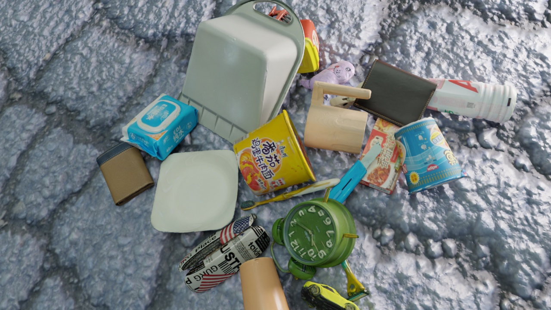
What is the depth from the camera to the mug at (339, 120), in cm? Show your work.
Opposite edges: (342, 85), (331, 150)
True span across the line of sight ≈ 12.1 cm
Span in pixels = sqrt((342 - 331)^2 + (150 - 85)^2) = 66 px
Focal length ≈ 390 px
Distance from the camera = focal length * true span / span in pixels = 390 * 12.1 / 66 = 71.5 cm
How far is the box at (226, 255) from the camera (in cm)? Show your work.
Opposite edges: (188, 288), (266, 232)
True span across the line of sight ≈ 16.8 cm
Span in pixels = sqrt((266 - 188)^2 + (288 - 232)^2) = 96 px
Distance from the camera = focal length * true span / span in pixels = 390 * 16.8 / 96 = 68.2 cm
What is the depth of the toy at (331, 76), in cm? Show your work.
Opposite edges: (305, 87), (352, 64)
True span across the line of sight ≈ 10.7 cm
Span in pixels = sqrt((352 - 305)^2 + (87 - 64)^2) = 52 px
Distance from the camera = focal length * true span / span in pixels = 390 * 10.7 / 52 = 80.2 cm
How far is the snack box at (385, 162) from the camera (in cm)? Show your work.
Opposite edges: (395, 125), (372, 187)
True span across the line of sight ≈ 12.3 cm
Span in pixels = sqrt((395 - 372)^2 + (187 - 125)^2) = 66 px
Distance from the camera = focal length * true span / span in pixels = 390 * 12.3 / 66 = 72.7 cm
